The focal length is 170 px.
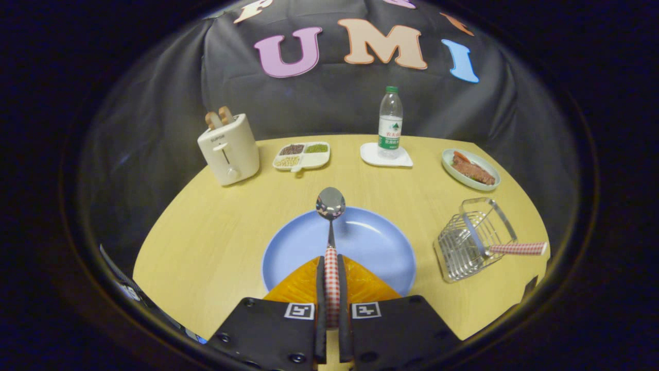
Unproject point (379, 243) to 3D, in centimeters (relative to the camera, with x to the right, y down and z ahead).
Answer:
(7.2, 9.1, 24.4)

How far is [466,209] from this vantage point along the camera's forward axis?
167mm

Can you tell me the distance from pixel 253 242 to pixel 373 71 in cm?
72.7

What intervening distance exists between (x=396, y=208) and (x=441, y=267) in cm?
15.6

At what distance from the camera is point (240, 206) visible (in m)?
0.34

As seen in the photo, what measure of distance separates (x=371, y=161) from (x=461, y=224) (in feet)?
1.01

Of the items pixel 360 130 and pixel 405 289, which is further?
pixel 360 130

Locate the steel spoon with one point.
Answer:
[330,226]

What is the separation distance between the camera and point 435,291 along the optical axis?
17.2 cm

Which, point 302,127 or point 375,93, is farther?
point 302,127

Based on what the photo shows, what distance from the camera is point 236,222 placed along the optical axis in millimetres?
305

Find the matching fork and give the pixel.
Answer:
[509, 249]

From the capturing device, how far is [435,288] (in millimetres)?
175

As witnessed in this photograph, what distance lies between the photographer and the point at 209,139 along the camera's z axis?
11.52 inches

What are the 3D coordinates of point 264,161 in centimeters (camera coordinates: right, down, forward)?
(-21.1, -11.2, 48.9)

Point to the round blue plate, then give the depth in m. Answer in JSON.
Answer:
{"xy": [370, 247], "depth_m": 0.241}

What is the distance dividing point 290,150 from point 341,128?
29.6cm

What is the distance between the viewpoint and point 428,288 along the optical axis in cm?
17.8

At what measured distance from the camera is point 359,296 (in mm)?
80

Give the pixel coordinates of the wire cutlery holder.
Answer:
(471,242)

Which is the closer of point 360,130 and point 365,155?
point 365,155
